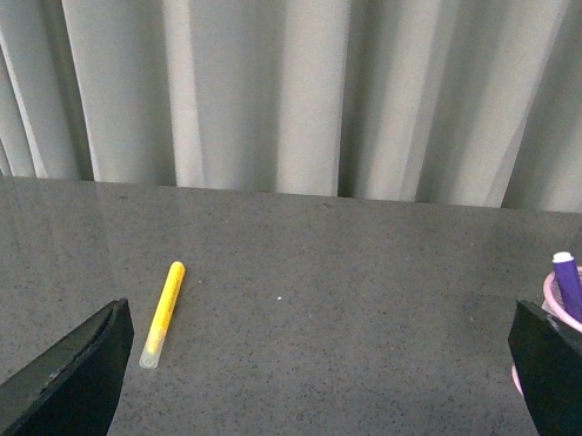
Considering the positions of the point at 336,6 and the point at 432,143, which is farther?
the point at 432,143

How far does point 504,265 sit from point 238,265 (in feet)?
1.031

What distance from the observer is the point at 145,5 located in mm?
570

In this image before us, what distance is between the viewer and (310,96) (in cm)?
60.1

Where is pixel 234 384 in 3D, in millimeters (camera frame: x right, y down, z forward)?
(-47, 138, 386)

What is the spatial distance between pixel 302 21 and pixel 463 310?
37.2 centimetres

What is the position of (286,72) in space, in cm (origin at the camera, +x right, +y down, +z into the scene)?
(-0.6, -18.5, 59.7)

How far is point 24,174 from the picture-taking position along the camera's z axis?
671mm

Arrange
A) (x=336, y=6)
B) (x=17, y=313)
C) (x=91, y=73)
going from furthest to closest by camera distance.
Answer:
(x=91, y=73), (x=336, y=6), (x=17, y=313)

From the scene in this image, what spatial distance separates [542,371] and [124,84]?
61.2 cm

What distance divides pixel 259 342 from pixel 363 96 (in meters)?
0.369

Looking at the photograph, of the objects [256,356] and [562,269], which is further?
[256,356]

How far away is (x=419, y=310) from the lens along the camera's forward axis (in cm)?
48.1

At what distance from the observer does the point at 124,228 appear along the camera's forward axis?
579mm

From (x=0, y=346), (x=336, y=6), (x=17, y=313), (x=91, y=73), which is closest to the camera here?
(x=0, y=346)

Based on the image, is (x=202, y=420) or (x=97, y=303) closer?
(x=202, y=420)

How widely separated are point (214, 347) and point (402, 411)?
168 mm

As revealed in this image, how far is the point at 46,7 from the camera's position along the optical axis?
0.570m

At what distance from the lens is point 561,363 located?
85 millimetres

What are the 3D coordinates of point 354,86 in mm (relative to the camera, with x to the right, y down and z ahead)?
(84, -175, 630)

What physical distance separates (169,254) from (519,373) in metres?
0.477

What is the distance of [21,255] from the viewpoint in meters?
0.519

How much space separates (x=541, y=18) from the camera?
21.43 inches
